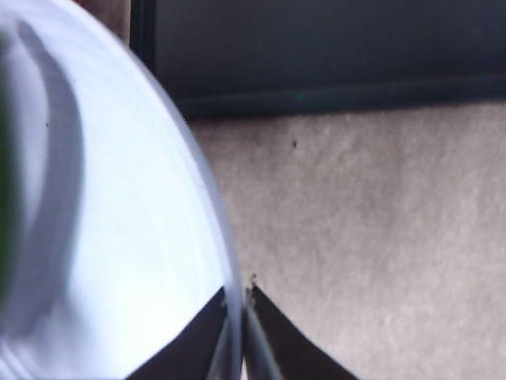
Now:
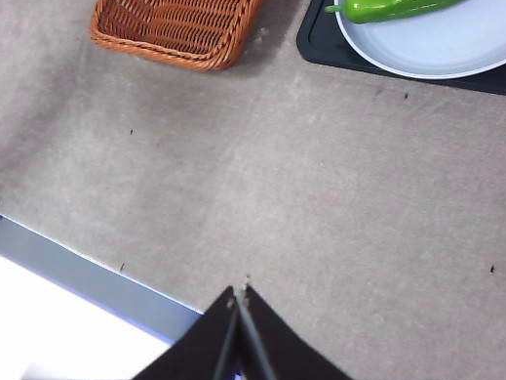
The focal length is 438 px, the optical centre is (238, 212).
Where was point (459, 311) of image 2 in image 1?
out of view
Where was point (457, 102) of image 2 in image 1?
[371, 136]
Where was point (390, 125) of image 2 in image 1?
[286, 195]
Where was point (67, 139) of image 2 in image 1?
out of view
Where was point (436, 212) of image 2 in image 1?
[387, 328]
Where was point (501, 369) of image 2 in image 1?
out of view
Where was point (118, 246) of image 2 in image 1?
out of view
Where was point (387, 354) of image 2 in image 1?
out of view
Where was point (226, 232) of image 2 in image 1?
out of view
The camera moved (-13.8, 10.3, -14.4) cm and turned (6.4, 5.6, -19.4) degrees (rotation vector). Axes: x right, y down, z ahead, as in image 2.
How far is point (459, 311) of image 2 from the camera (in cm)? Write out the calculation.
Match in image 1: out of view, so can't triangulate
Depth by eye ≈ 34.3 cm
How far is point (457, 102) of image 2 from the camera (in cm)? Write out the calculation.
Match in image 1: (371, 136)
Lens distortion: small
Without the rotation = (371, 136) rotated by (-6.4, -5.6, 19.4) degrees = (334, 226)
Disparity in y = 226 - 102 = 124 px
Pixels from centre = 226 - 212 = 14 px
Depth = (focal length · move down - pixels from centre · move ahead) / disparity = (438 · 10.3 - 14 · (-14.4)) / 124 = (4511.4 - (-201.6)) / 124 = 4713 / 124 = 38.0 cm
